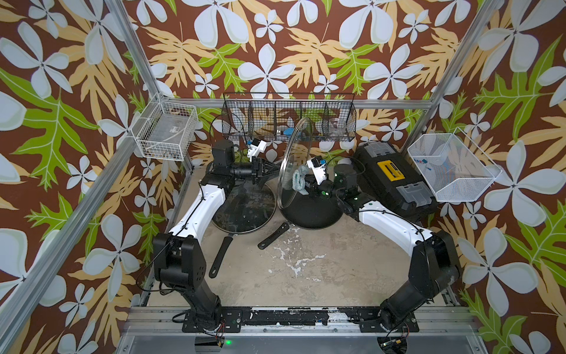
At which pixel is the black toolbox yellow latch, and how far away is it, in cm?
(401, 186), 90.4 cm
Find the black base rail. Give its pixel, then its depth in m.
(369, 319), 0.755 m
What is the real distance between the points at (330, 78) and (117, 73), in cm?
76.6
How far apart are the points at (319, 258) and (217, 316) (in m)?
0.443
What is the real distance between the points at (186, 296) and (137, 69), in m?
0.838
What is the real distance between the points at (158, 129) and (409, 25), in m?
1.007
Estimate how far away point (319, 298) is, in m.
0.807
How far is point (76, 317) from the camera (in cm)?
56.2
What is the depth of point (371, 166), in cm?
101.9
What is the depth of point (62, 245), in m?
0.498
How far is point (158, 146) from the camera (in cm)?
77.6
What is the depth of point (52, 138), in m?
0.510
